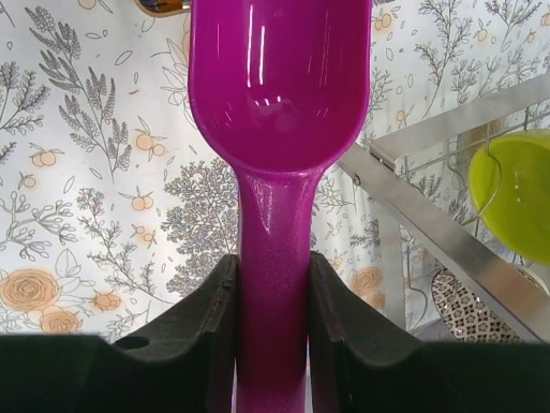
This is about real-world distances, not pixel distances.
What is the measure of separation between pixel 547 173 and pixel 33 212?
378mm

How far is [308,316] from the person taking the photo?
11.8 cm

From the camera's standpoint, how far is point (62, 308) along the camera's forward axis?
32.6 centimetres

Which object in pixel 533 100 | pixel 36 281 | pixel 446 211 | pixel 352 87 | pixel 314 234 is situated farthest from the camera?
pixel 446 211

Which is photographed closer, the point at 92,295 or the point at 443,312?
the point at 92,295

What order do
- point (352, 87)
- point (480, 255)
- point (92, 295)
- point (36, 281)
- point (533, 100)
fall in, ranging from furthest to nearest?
point (92, 295)
point (36, 281)
point (533, 100)
point (480, 255)
point (352, 87)

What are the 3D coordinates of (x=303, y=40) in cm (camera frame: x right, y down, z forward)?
(0.8, -4.7, 11.8)

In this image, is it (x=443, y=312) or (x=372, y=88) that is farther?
(x=443, y=312)

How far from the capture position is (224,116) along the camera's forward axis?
0.118 m

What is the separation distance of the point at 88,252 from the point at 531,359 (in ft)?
1.045

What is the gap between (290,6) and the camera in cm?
11.6

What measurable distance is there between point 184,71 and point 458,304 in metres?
0.331

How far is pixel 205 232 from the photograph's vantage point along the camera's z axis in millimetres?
336

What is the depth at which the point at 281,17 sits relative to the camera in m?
0.116

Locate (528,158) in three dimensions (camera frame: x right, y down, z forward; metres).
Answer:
(0.200, -0.038, 0.328)

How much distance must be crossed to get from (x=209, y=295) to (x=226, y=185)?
227 mm

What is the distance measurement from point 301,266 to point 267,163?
0.032 metres

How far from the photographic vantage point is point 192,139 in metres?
0.292

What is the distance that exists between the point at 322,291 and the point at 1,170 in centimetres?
24.3

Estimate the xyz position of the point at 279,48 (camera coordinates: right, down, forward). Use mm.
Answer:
(1, -44, 118)

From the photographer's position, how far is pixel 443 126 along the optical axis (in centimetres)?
28.3

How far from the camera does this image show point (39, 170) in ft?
0.875

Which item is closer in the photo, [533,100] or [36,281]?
[533,100]
